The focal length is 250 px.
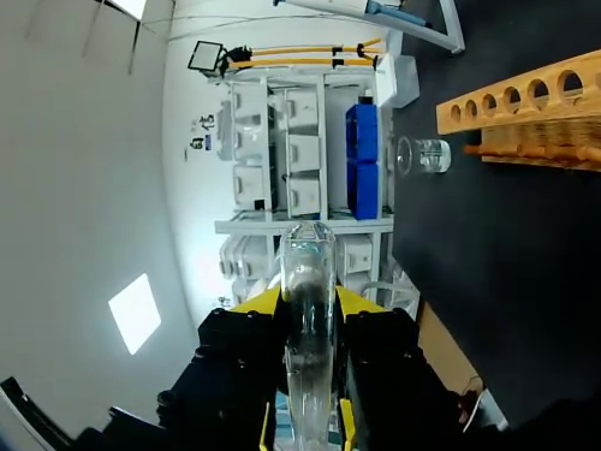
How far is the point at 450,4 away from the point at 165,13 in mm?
3100

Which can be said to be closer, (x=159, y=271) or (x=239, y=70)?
(x=239, y=70)

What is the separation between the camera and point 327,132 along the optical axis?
87.92 inches

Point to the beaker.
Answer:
(424, 154)

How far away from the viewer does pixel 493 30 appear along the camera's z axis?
6.74 inches

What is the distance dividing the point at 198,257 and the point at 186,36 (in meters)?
2.502

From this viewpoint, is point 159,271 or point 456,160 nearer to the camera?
point 456,160

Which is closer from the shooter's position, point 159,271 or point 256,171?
point 256,171

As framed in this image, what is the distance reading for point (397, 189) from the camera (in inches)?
27.13

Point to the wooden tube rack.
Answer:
[546, 114]

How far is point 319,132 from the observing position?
169.1 centimetres

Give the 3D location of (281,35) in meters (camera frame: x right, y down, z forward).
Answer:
(-0.204, -1.833, 1.960)

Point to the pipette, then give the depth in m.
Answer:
(341,0), 0.211 m

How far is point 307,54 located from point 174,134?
1568mm

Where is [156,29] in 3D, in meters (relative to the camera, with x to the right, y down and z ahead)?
(-1.583, -2.009, 1.757)

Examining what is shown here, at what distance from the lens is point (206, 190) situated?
2463 mm

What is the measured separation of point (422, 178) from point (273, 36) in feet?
7.662

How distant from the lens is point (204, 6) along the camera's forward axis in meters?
1.894

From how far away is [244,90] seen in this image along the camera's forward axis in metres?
1.667

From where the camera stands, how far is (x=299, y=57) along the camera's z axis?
6.355ft
